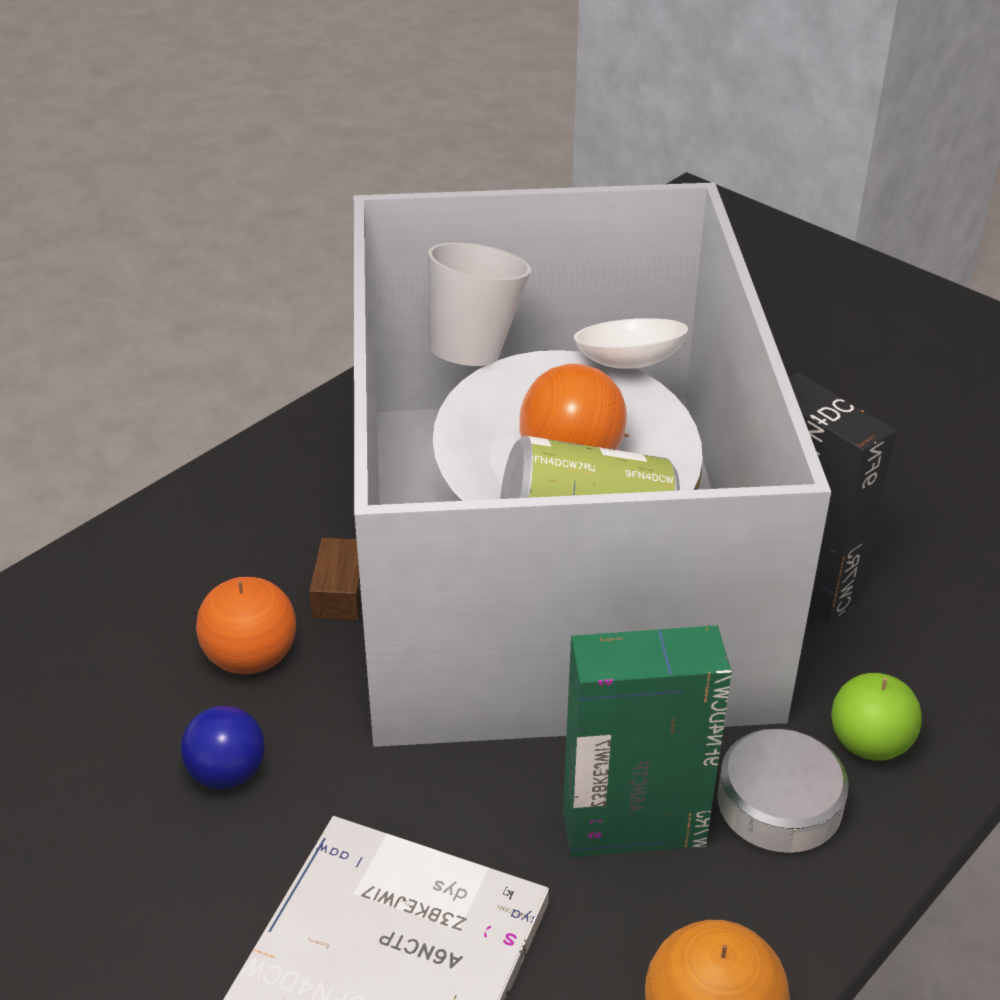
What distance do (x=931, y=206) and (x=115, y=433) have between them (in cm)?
143.1

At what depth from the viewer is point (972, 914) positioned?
1.819 m

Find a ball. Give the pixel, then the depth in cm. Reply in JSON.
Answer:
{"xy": [222, 747], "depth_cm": 101.1}

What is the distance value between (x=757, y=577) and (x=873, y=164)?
4.879ft

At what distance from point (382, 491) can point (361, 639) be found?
0.567 ft

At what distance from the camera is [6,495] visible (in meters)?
2.411

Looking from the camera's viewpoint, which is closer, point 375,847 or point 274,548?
point 375,847

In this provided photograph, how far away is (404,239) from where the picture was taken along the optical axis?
4.124ft

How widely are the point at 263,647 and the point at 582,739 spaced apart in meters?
0.281

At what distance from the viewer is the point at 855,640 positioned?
1157 millimetres

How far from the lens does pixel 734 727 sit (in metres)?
1.090

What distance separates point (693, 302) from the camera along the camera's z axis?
4.329 feet

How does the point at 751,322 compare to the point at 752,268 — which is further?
the point at 752,268

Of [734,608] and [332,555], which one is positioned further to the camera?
[332,555]

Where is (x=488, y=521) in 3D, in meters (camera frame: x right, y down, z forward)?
(-0.007, 0.014, 0.945)

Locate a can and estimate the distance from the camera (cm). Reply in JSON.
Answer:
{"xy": [782, 790], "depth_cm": 100.2}

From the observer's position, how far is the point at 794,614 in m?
1.020

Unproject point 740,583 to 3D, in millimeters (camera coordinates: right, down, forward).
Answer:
(159, 55, 997)

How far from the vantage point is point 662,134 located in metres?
2.552
